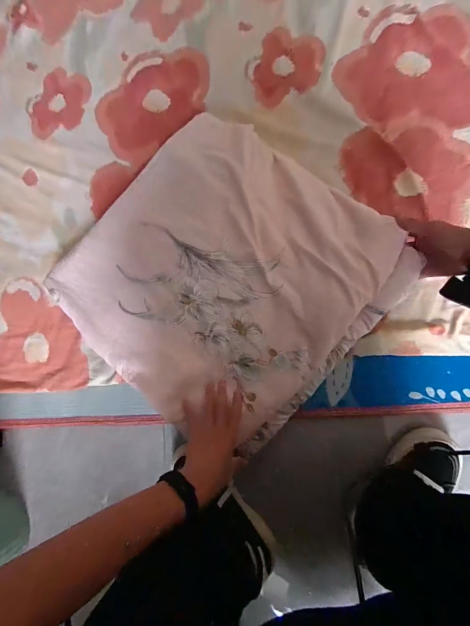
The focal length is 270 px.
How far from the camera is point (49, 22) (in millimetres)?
777

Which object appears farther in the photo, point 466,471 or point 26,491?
point 26,491

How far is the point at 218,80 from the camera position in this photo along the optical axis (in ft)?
2.22

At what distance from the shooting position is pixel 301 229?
48.1 centimetres

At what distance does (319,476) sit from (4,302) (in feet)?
2.72

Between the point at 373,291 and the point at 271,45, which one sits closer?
the point at 373,291

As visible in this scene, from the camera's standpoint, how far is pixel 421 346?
0.53m

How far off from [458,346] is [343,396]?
23.4 cm

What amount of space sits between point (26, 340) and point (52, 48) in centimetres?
81.0

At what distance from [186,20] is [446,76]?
649mm

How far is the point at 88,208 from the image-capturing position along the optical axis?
0.68m

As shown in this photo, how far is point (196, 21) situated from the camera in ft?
2.30

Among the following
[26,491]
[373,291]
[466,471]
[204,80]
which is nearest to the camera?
[373,291]

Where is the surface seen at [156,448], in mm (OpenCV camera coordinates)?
(-176, 303, 606)

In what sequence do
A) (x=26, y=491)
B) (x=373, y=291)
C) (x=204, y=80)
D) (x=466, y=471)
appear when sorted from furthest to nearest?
1. (x=204, y=80)
2. (x=26, y=491)
3. (x=466, y=471)
4. (x=373, y=291)

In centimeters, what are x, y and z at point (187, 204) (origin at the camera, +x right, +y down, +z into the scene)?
(-9.1, -20.9, 52.1)

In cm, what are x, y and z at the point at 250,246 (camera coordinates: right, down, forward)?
(2.8, -12.3, 49.8)

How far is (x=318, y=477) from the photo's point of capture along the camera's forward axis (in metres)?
0.54

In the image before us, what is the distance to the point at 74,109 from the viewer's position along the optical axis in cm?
73.2

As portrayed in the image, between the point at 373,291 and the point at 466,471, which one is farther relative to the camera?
the point at 466,471

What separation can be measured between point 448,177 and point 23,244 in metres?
0.99

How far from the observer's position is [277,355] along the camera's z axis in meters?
0.49

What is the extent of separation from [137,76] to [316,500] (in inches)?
42.31
